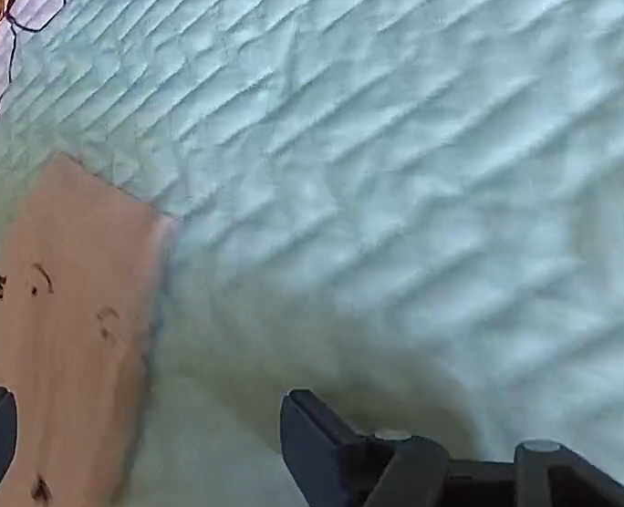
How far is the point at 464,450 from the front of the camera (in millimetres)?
133

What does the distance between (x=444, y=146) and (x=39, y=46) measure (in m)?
0.228

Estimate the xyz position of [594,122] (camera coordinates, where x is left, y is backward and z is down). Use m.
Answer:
(-0.063, -0.138, -0.027)

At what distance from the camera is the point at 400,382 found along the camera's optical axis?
0.482ft

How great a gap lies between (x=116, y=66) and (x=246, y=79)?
0.250 feet

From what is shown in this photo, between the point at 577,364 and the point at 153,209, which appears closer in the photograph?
the point at 577,364

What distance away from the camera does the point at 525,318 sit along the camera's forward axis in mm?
135

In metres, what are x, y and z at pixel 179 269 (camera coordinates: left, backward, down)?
(0.039, -0.197, 0.005)

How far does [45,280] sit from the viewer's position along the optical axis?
235mm

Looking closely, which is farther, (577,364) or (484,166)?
(484,166)

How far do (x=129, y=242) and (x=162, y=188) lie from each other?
21mm

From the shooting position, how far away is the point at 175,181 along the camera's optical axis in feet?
0.688

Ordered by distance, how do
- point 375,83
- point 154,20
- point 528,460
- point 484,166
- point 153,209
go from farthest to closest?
point 154,20 → point 153,209 → point 375,83 → point 484,166 → point 528,460

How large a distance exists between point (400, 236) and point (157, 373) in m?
0.081

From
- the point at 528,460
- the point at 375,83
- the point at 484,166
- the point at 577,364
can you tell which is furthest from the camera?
the point at 375,83

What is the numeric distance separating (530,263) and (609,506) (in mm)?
71

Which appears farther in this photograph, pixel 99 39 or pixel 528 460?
pixel 99 39

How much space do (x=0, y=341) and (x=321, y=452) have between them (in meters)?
0.176

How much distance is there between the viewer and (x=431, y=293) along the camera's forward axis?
150 millimetres

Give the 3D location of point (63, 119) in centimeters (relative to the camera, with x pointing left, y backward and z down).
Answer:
(10.1, -26.4, -5.6)

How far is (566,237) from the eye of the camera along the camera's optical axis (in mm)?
135

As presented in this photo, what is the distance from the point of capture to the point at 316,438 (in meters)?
0.114

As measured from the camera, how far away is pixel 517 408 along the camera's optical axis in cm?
13.0
